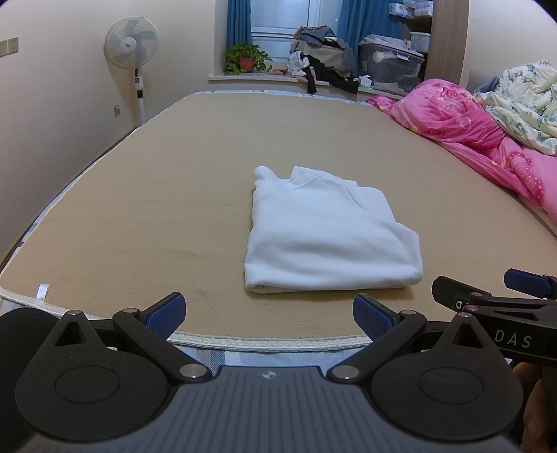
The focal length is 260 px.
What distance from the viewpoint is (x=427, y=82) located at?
122.5 centimetres

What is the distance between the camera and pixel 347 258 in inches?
13.39

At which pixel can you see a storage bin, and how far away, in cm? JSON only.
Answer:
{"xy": [390, 66], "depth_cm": 181.2}

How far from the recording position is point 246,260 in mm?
344

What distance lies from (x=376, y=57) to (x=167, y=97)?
1.90m

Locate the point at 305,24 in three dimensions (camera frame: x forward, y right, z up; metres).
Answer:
(2.122, 0.340, 2.232)

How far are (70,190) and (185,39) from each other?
191.0 cm

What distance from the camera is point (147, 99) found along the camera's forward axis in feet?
6.20

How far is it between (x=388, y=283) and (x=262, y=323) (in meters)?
0.17

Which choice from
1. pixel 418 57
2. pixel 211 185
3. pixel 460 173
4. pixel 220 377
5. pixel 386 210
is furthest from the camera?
pixel 418 57

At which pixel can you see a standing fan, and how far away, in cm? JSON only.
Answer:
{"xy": [132, 45], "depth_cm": 134.6}

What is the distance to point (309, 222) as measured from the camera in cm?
36.7

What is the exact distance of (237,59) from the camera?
80.60 inches

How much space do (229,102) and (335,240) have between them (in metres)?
1.15

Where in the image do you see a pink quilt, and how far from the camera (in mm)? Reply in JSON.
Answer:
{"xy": [487, 139], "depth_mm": 846}

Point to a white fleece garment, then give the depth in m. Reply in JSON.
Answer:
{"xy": [324, 233], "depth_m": 0.350}

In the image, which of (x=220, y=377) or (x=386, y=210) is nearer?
(x=220, y=377)

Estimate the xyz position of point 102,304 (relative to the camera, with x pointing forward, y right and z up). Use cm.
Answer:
(28.5, -23.1, -9.7)

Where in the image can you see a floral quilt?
[522, 101]

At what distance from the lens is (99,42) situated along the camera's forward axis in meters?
1.22

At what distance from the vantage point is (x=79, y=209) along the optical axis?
17.33 inches

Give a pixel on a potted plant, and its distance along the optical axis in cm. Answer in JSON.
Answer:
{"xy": [245, 58], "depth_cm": 205.1}

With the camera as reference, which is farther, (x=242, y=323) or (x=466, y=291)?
(x=242, y=323)
